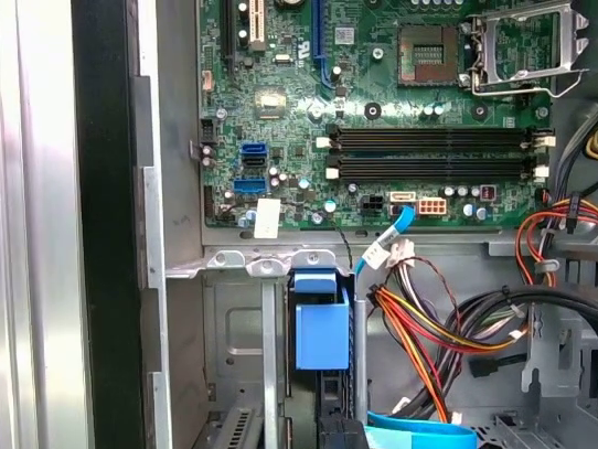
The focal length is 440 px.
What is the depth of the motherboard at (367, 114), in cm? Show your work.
Real size ~ 24.5 cm
Edge pixels: (200, 114), (550, 114)
Size in the image = 550 - 200 = 350 px
Distance from the camera = focal length * real size / size in the image = 440 * 24.5 / 350 = 30.8 cm
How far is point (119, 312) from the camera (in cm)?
15.8
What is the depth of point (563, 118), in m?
0.315
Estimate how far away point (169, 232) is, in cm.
25.2
